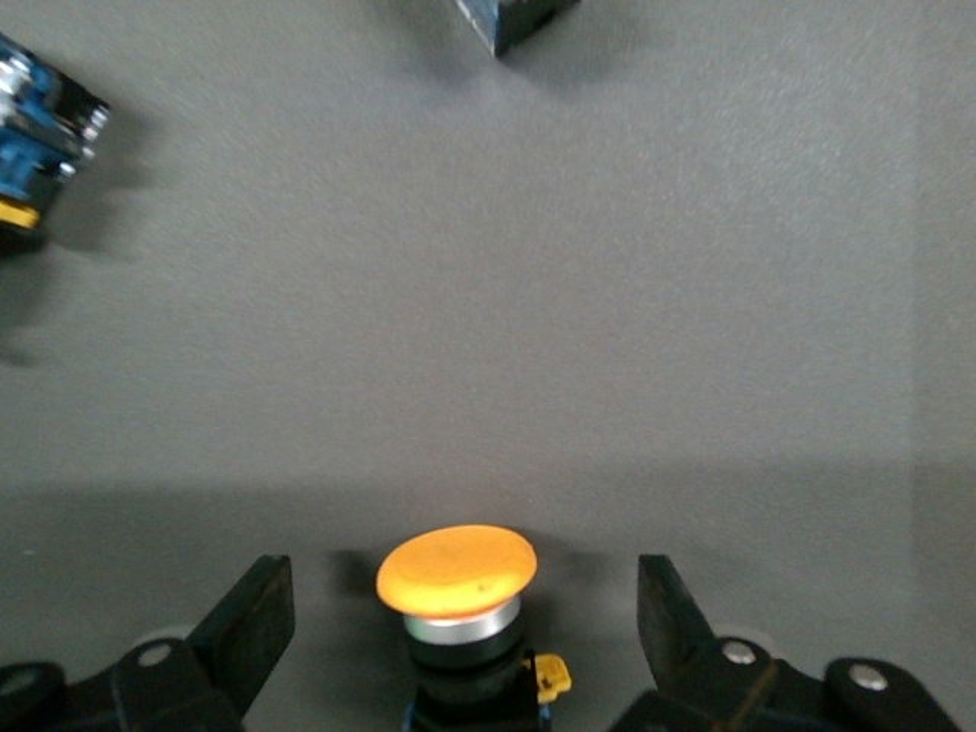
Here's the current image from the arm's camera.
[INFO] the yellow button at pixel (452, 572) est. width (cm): 3.9
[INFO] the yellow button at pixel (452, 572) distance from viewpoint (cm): 14.7
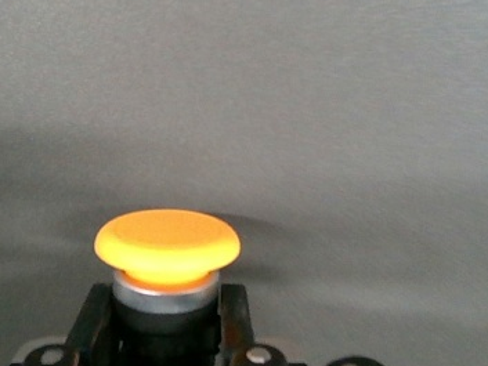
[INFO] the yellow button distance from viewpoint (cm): 14.0
